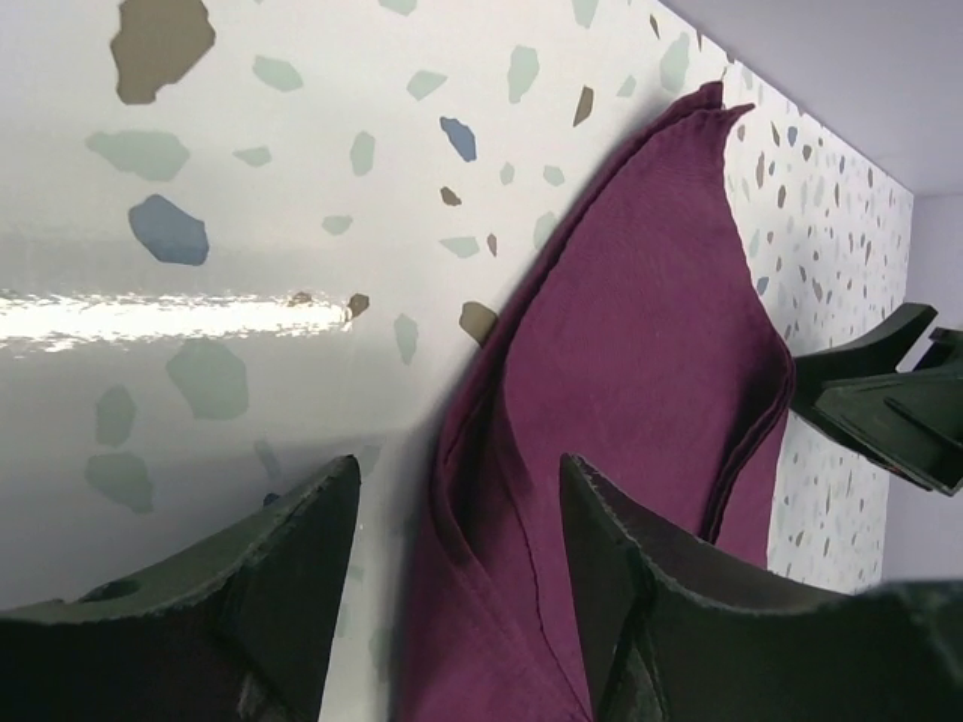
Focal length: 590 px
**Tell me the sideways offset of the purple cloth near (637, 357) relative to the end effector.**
To line the gripper up with the purple cloth near (637, 357), it needs to move 2.8 inches to the right.

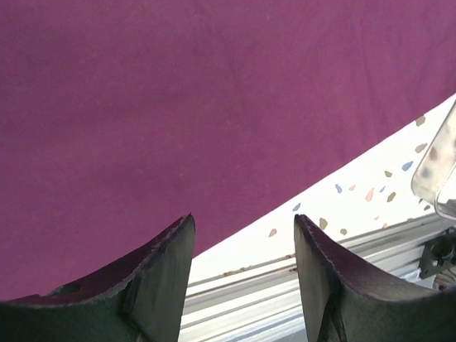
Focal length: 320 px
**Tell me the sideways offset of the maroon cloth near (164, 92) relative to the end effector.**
To line the gripper up with the maroon cloth near (164, 92), it needs to move 2.3 inches to the left.

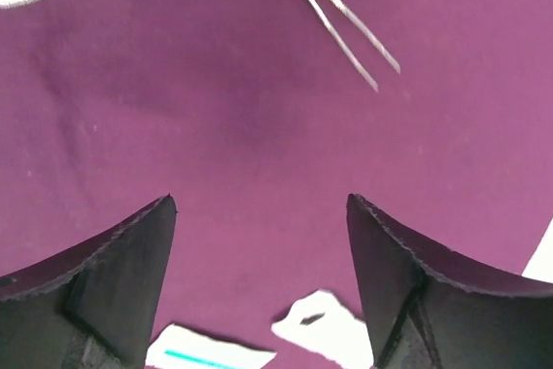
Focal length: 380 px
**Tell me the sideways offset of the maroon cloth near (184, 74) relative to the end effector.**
To line the gripper up with the maroon cloth near (184, 74), it needs to move 1.4 inches to the left.

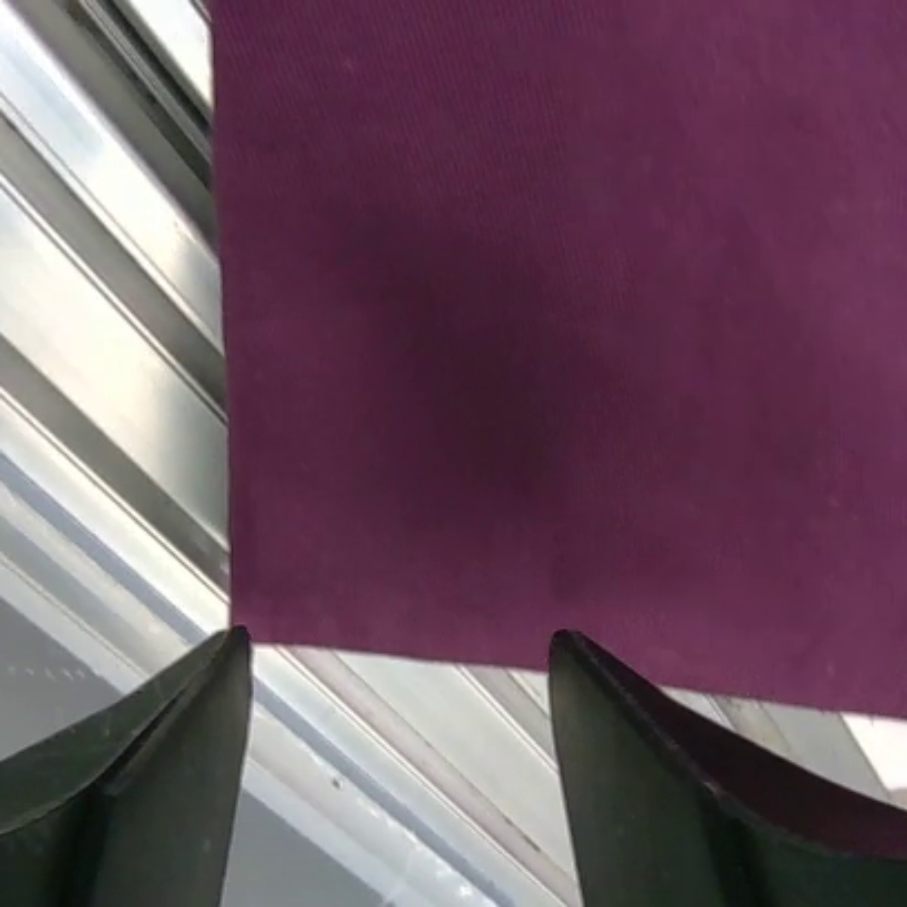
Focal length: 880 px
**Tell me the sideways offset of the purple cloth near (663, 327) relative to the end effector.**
To line the gripper up with the purple cloth near (663, 327), it needs to move 1.5 inches to the right.

